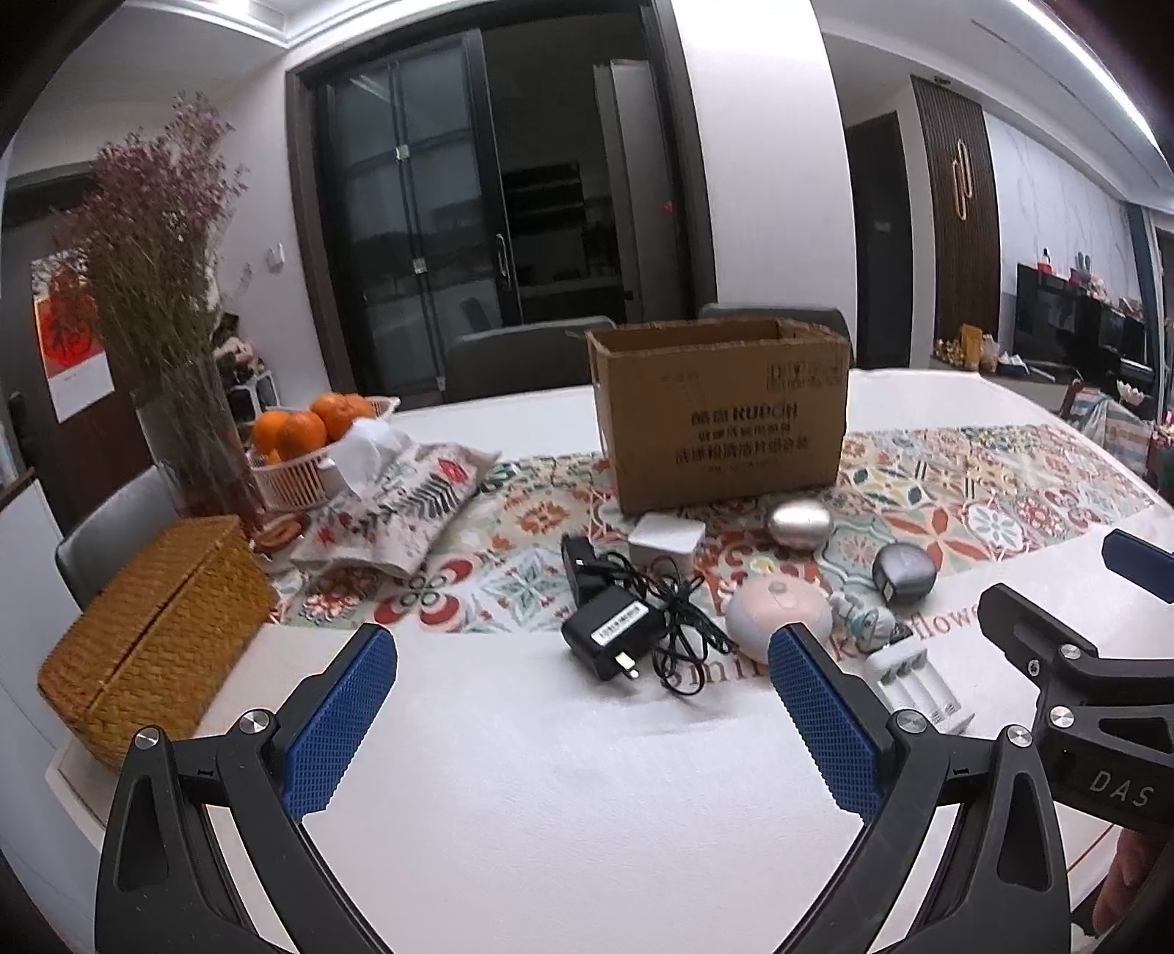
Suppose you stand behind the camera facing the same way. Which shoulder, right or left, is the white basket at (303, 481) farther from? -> right
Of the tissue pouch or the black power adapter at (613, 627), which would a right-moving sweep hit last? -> the black power adapter
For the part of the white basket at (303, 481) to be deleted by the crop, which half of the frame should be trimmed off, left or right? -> left
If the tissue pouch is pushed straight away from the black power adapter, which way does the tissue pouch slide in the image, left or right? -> left
